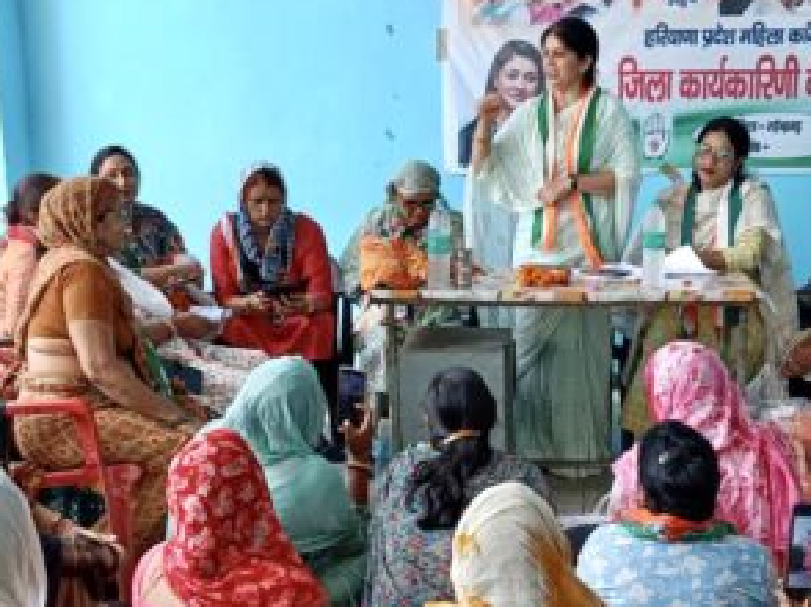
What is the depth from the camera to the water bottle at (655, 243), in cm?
510.2
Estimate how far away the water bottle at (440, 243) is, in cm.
511.3
